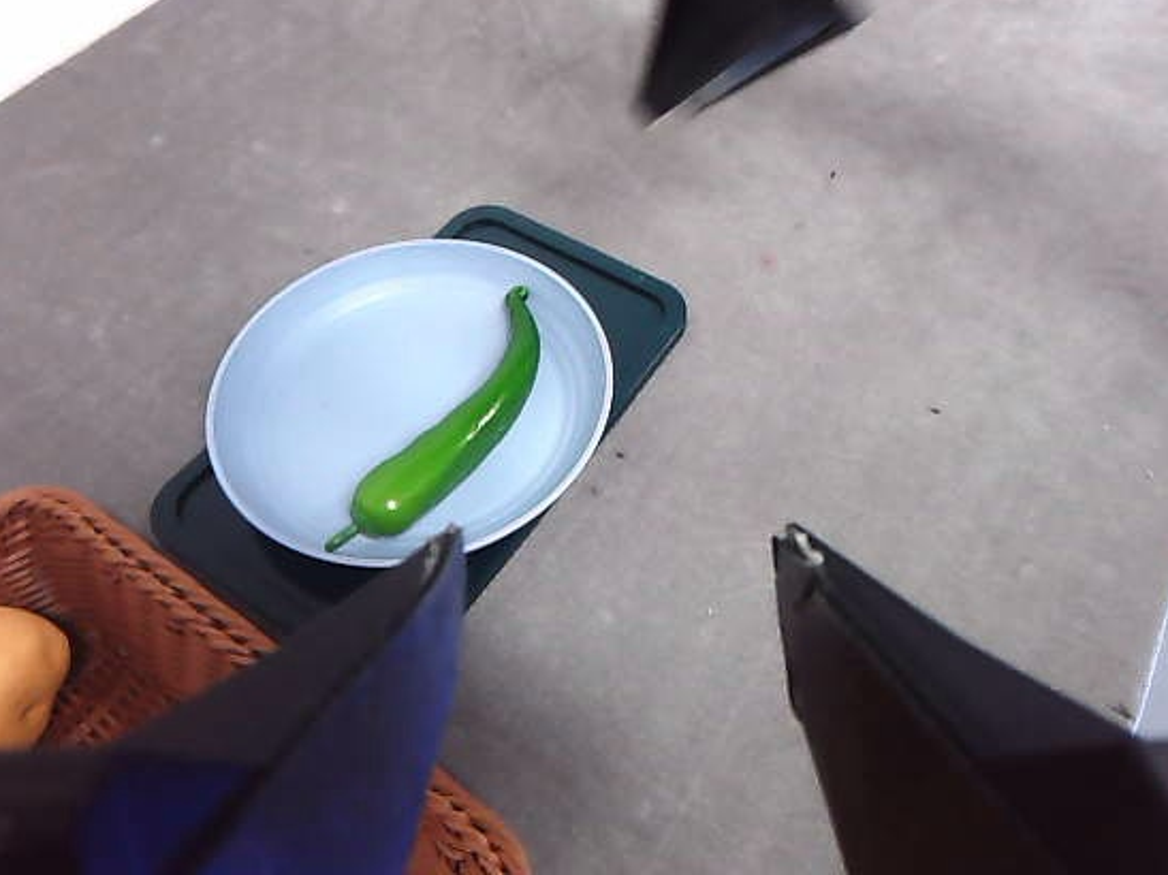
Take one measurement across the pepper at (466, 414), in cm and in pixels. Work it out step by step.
Actual span ≈ 14.3 cm
Edges: (373, 535), (535, 326)
Span in the image = √((535 − 373)² + (535 − 326)²) = 264 px
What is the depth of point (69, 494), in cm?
41.9
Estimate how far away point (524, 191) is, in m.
0.62
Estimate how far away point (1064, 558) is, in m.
0.46
